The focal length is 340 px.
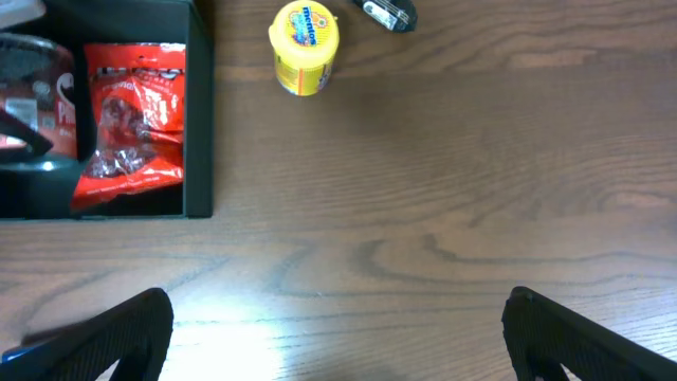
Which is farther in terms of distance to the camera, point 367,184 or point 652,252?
point 652,252

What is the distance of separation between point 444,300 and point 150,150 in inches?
12.83

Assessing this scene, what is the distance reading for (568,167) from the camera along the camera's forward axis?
401 mm

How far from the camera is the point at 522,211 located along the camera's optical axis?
389 mm

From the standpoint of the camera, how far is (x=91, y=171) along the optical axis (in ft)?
0.945

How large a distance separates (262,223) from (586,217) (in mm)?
371

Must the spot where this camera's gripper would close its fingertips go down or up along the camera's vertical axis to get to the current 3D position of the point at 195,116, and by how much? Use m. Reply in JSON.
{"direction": "up", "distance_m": 0.096}

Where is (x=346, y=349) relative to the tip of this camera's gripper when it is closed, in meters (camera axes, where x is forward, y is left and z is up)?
(0.257, -0.012, -0.131)

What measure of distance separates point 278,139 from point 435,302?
9.49 inches

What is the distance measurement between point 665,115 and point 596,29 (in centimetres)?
13.8

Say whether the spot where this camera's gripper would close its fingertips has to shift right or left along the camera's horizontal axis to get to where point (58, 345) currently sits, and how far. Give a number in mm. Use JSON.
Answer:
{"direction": "left", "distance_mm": 51}

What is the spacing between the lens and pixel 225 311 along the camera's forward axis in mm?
341

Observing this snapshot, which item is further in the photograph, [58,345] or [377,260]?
[377,260]

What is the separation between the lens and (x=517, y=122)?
1.304 feet

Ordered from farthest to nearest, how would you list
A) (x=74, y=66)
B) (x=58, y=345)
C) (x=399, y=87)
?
(x=399, y=87) → (x=74, y=66) → (x=58, y=345)

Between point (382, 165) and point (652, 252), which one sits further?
point (652, 252)

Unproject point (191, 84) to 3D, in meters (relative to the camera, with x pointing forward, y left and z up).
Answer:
(0.284, 0.119, 0.087)

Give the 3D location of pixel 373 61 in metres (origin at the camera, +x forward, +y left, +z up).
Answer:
(0.382, -0.043, 0.141)

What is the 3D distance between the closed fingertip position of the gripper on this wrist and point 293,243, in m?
0.264

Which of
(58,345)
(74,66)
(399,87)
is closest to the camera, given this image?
(58,345)

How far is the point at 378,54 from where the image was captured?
0.383m

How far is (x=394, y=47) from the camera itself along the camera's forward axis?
386 millimetres

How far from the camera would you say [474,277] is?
37.5cm

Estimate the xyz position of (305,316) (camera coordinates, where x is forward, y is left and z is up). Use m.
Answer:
(0.350, 0.031, -0.131)

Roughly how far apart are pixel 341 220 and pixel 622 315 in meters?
0.347

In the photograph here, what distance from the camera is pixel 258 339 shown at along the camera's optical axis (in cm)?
34.3

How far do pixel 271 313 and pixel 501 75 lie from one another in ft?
1.216
